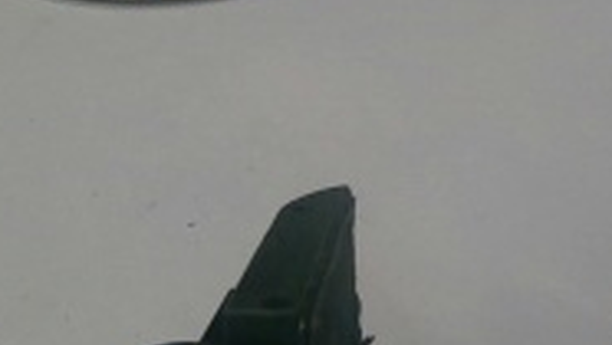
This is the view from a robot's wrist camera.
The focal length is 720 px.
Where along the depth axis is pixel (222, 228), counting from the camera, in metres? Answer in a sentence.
Relative to the camera, pixel (222, 228) sits at a depth of 0.227 metres.
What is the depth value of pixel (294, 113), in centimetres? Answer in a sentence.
Relative to the camera, pixel (294, 113) sits at a depth of 26.2 centimetres.
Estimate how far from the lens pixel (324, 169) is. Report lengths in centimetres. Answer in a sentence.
The camera sees pixel (324, 169) at a depth of 23.8 centimetres.
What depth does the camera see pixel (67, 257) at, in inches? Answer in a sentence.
Pixel (67, 257) appears at a camera distance of 9.0 inches.
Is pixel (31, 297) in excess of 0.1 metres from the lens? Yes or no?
Yes.
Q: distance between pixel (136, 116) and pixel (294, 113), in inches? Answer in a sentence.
Taking depth into account, pixel (136, 116) and pixel (294, 113) are 2.3 inches apart.
